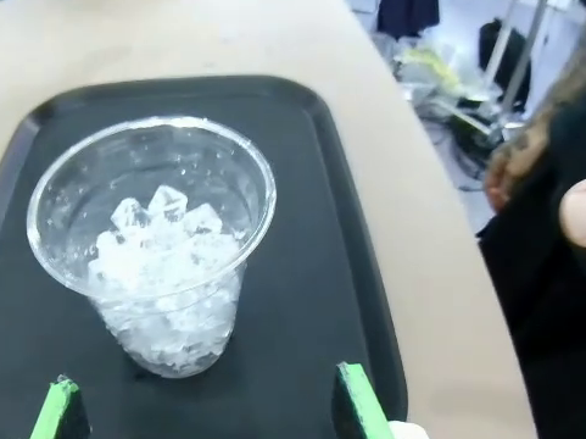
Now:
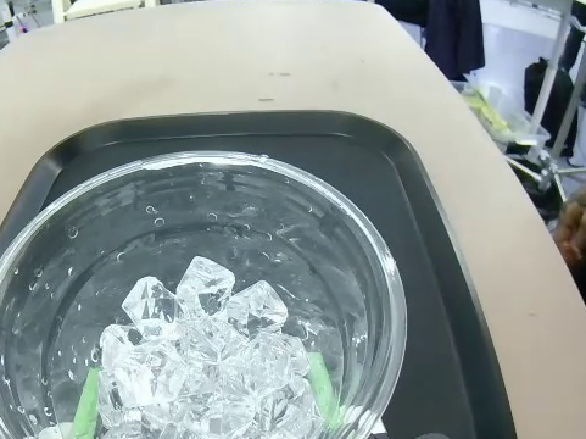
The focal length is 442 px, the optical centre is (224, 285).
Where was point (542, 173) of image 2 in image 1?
[491, 127]
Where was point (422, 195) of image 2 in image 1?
[331, 142]
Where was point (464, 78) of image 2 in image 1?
[418, 35]
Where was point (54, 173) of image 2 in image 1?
[33, 132]
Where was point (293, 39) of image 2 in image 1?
[236, 9]
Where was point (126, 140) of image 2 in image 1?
[91, 103]
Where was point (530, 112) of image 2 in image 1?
[483, 69]
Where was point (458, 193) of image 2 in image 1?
[365, 140]
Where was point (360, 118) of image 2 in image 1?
[286, 81]
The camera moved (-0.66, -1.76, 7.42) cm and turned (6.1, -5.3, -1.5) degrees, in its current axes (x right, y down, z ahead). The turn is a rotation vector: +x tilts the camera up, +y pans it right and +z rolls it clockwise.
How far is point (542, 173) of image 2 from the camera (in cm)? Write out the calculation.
Same point in image 1: (491, 127)
Lens distortion: too large to triangulate
Depth by eye ≈ 153.3 cm
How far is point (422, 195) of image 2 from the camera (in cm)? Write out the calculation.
Same point in image 1: (331, 142)
Lens distortion: too large to triangulate
Depth by eye ≈ 25.2 cm
